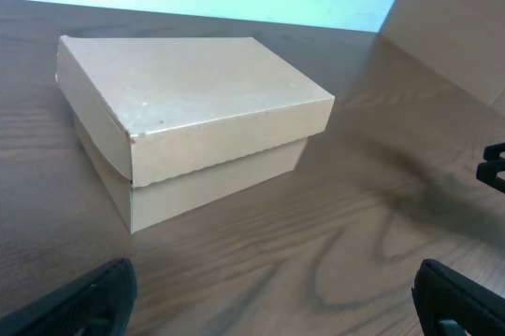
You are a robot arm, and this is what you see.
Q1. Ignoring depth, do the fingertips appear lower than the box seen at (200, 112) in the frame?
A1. Yes.

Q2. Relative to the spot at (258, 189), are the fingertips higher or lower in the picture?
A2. In the picture, the fingertips appear lower than the spot at (258, 189).

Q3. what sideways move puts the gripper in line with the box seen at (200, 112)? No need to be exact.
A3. To line the gripper up with the box seen at (200, 112), it needs to move 5 cm to the left.

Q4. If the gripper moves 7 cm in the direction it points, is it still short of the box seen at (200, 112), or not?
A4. yes

